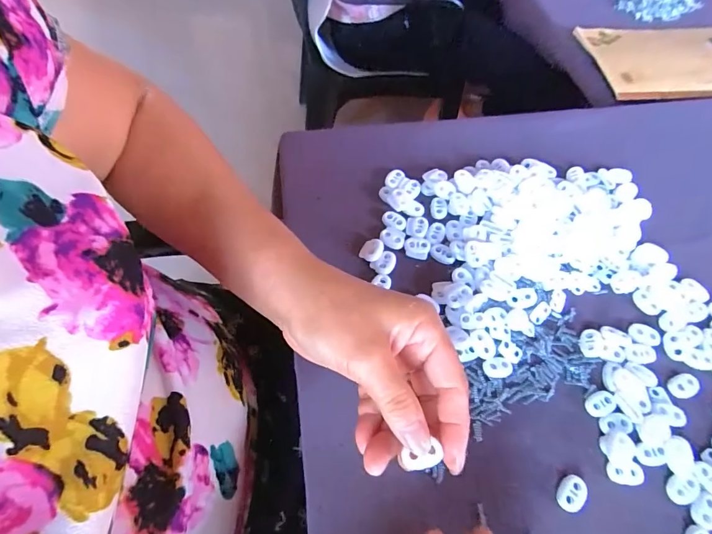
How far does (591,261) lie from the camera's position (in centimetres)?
34.2

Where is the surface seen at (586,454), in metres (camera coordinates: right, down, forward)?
(0.159, 0.130, 0.274)

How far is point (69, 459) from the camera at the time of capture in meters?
0.155

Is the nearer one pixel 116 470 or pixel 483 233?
pixel 116 470

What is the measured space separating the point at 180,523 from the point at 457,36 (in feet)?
2.689

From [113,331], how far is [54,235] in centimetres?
4.7

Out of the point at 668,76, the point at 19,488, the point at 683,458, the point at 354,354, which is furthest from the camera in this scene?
the point at 668,76

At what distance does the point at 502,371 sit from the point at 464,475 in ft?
0.253

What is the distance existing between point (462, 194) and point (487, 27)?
0.519 m

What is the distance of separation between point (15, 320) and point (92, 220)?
0.177 feet

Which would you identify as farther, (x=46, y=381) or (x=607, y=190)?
(x=607, y=190)

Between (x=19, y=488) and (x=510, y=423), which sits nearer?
(x=19, y=488)

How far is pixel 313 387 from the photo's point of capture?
0.924 feet

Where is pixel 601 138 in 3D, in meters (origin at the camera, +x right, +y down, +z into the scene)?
(0.272, -0.142, 0.439)

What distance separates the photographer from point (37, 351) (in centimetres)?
14.6

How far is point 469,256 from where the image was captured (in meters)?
0.334

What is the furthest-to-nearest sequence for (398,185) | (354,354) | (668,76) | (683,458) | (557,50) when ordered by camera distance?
(557,50)
(668,76)
(398,185)
(683,458)
(354,354)

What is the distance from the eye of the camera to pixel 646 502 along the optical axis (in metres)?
0.261

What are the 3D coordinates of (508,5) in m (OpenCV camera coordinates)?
(0.254, -0.436, 0.662)

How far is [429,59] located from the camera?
0.773 m

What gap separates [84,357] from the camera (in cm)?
15.8

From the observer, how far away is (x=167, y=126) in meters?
0.289

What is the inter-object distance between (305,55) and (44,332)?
2.638 feet
